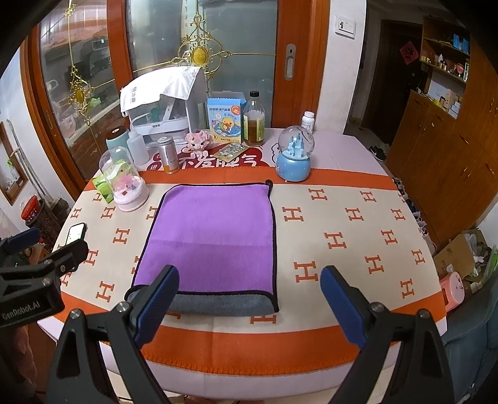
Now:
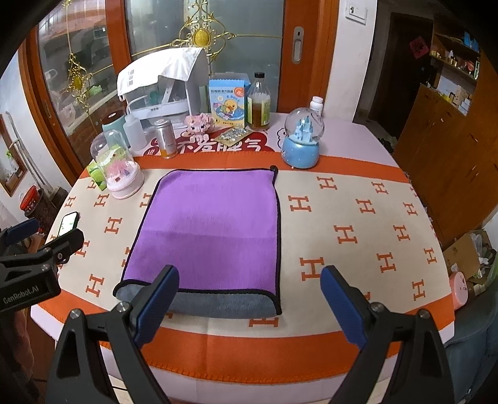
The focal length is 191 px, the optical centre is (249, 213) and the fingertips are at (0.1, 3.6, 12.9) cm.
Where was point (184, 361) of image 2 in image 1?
[192, 357]
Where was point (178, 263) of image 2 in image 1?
[184, 269]
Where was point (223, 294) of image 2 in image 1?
[226, 295]
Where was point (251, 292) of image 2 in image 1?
[251, 293]
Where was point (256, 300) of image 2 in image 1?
[256, 300]
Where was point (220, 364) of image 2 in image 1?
[225, 358]
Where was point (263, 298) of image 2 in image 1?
[262, 297]
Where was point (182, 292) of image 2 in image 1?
[188, 295]
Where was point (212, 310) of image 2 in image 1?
[217, 310]
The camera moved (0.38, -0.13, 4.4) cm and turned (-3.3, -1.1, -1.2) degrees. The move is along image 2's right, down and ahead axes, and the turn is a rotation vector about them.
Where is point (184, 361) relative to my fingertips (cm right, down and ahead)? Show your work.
Match in image 1: (192, 357)
Lens distortion: too large to triangulate
Depth ≈ 21.8 cm
Right of the camera ≈ -10.2 cm
Down from the camera ≈ 23.2 cm
From the fingertips = (right, down, depth) - fingertips = (-10.2, 23.2, 21.8) - (0.1, 3.6, 12.9) = (-10.3, 19.6, 8.9) cm
If I closed now, would that point be between the fingertips? no
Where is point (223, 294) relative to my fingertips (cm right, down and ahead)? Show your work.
Match in image 1: (226, 295)
Lens distortion: small
Without the rotation = (226, 295) rotated by (3.3, 1.1, 1.2) degrees = (229, 282)
Parallax in y = 282 - 294 = -12 px
Pixels from centre = 282 - 213 = 69 px
Depth = (focal length · move down - pixels from centre · move ahead) / parallax = (191 · (-0.13) - 69 · 4.4) / (-12) = (-24.83 - 303.6) / (-12) = -328.43 / (-12) = 27.4 cm
Right of the camera ≈ -4.0 cm
Down from the camera ≈ 12.5 cm
From the fingertips = (right, down, depth) - fingertips = (-4.0, 12.5, 27.4) - (0.1, 3.6, 12.9) = (-4.1, 8.9, 14.5) cm
If I closed now, would that point be between the fingertips? no
